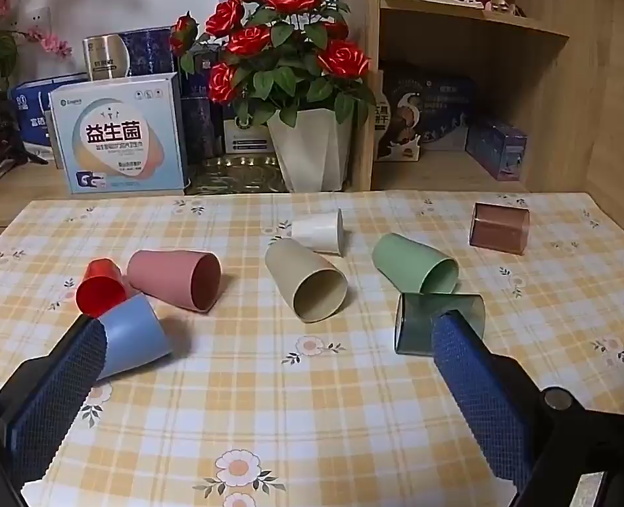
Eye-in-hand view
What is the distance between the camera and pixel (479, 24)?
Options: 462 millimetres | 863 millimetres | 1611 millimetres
863 millimetres
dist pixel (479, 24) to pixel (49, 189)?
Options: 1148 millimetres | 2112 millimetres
1148 millimetres
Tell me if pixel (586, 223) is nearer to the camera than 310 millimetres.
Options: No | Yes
No
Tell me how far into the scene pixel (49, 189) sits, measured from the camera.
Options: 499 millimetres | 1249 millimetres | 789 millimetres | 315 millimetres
789 millimetres
